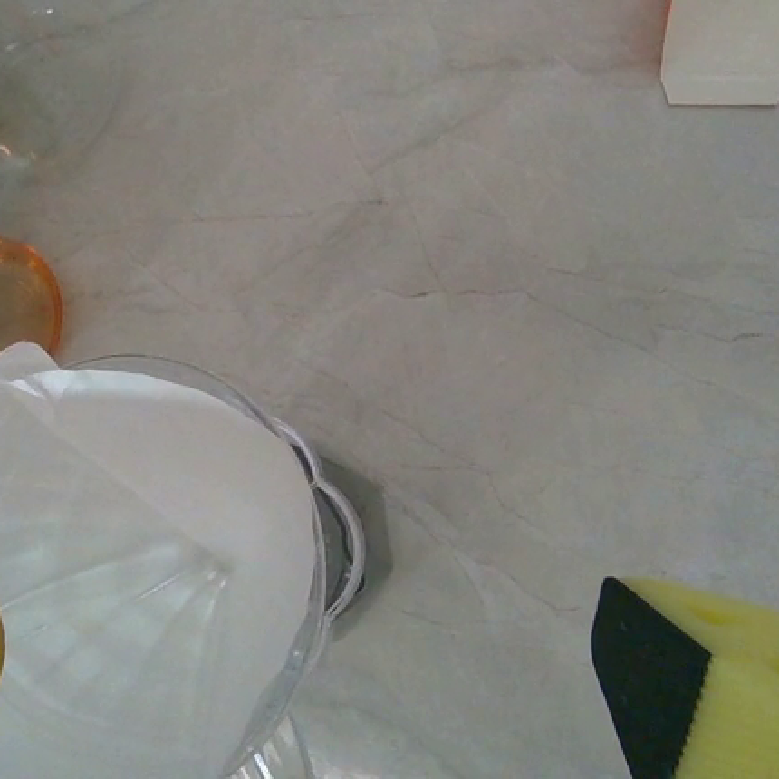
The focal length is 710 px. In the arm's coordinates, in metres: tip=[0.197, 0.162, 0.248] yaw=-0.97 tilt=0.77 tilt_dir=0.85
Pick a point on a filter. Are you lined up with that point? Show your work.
Filter: pixel (105, 528)
Going straight down, the gripper lands at: (422, 572)
Error right in the image ≈ -0.079 m
Error up in the image ≈ 0.015 m
Image right, in the arm's axes = (cos(yaw), sin(yaw)) = (cos(-0.97), sin(-0.97)) = (0.565, -0.825)
Image up, in the arm's axes = (-sin(yaw), cos(yaw)) = (0.825, 0.565)
Move = error right × image right + error up × image up = -0.079 × (0.565, -0.825) + 0.015 × (0.825, 0.565) = (-0.032, 0.074) m
Target = tip + move = (0.197, 0.162) + (-0.032, 0.074) = (0.165, 0.236) m
Distance to move = √((-0.032)² + 0.074²) = 0.081 m
Lined up (within 0.02 m)? 0.081 ≥ 0.02, so no
